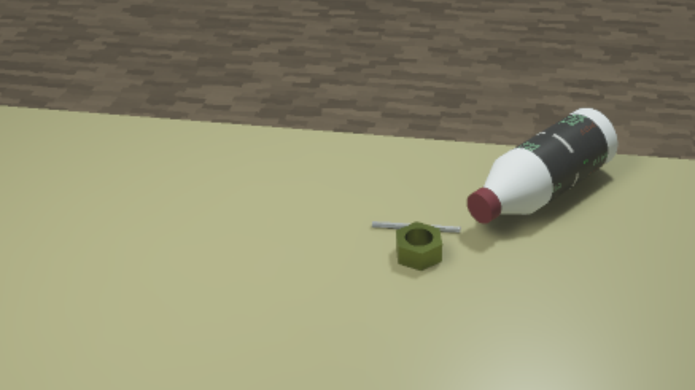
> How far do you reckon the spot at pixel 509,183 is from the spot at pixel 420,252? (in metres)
0.10
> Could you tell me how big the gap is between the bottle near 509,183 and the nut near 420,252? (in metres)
0.04
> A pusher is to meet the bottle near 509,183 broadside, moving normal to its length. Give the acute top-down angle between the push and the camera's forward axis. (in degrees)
42
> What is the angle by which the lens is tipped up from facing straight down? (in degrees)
53
